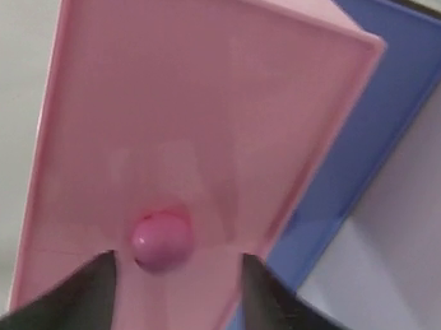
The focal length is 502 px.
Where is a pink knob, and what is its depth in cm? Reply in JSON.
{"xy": [160, 237], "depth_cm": 14.8}
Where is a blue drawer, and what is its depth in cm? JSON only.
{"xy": [363, 142], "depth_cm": 24.4}
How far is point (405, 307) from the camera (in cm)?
21.2
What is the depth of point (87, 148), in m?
0.132
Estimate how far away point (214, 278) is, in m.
0.169
